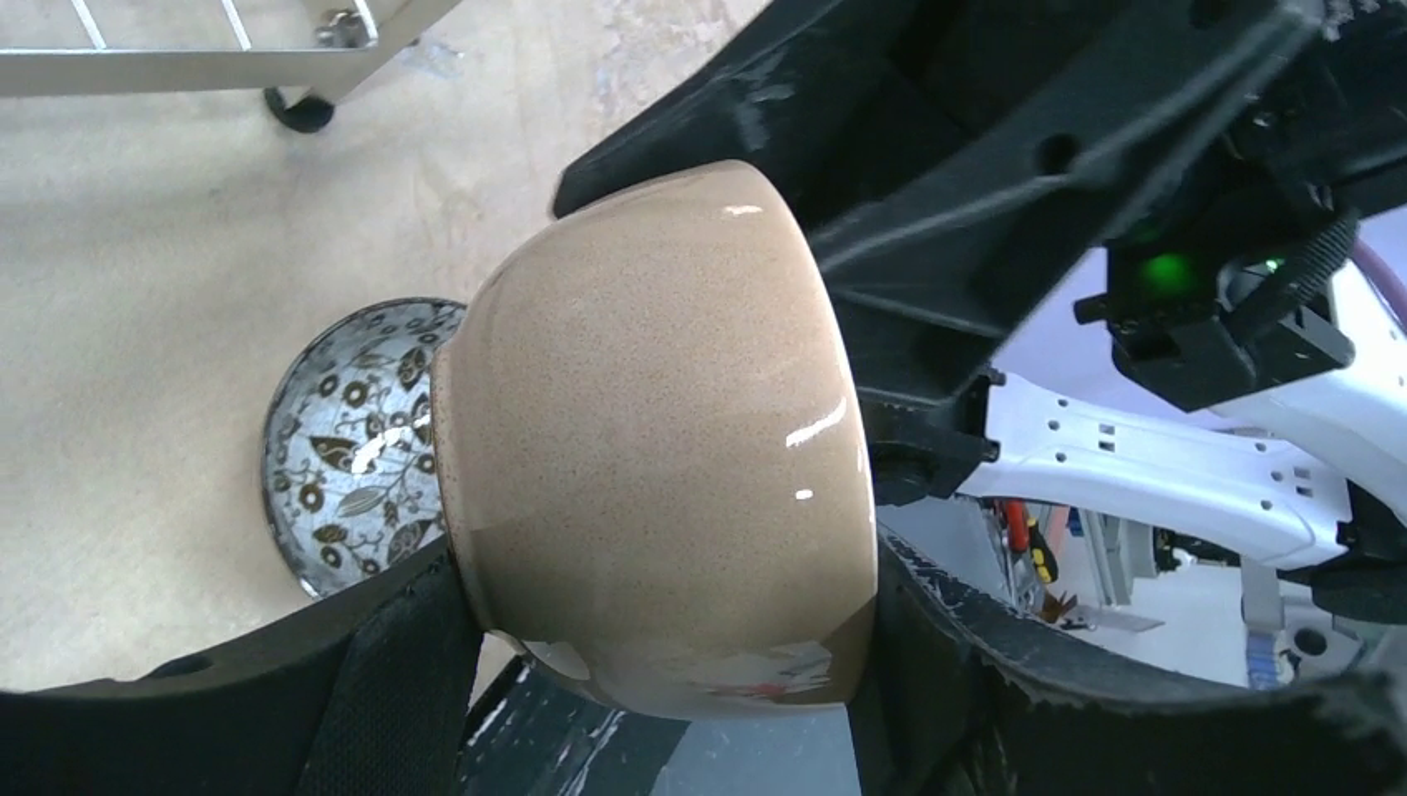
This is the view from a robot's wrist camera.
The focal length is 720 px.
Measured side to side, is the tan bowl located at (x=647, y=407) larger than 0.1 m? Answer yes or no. No.
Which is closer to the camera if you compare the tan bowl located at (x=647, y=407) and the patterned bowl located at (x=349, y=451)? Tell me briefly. The tan bowl, I think.
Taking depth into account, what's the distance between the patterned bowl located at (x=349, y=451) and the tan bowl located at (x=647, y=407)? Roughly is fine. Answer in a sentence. I'd say 0.22 m.
